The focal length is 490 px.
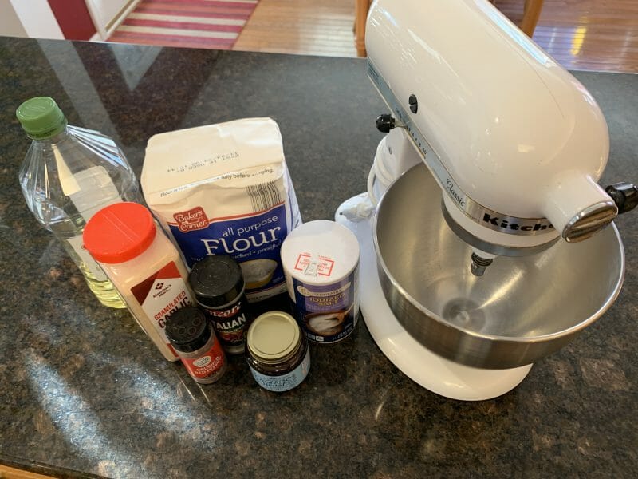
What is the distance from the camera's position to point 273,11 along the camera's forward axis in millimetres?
2736

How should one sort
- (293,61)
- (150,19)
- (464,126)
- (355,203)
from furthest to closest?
(150,19) > (293,61) > (355,203) > (464,126)

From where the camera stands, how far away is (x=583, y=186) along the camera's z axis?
1.20ft

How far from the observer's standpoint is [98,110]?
990mm

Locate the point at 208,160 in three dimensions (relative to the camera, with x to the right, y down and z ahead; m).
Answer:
(-0.13, -0.09, 0.58)

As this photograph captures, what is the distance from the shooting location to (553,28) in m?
2.44

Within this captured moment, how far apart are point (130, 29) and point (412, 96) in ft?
8.82

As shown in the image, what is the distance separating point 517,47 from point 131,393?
1.91 ft

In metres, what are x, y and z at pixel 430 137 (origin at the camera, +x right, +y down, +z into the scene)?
(0.11, -0.10, 0.46)

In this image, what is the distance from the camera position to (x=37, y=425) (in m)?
0.60

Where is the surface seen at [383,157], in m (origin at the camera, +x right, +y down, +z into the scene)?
(0.09, -0.12, 0.69)

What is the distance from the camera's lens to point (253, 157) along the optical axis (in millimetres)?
578

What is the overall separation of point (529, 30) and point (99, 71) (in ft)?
5.92

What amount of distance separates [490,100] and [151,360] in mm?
525

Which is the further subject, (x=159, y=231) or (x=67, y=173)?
(x=67, y=173)

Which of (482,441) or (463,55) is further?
(482,441)

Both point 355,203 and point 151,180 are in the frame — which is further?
point 355,203

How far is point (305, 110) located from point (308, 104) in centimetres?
2

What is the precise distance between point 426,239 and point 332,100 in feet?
1.33

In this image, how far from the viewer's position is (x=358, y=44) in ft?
7.55

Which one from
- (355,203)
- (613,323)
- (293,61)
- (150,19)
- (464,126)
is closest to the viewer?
(464,126)

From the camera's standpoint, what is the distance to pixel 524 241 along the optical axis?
44cm

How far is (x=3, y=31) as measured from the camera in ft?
6.62
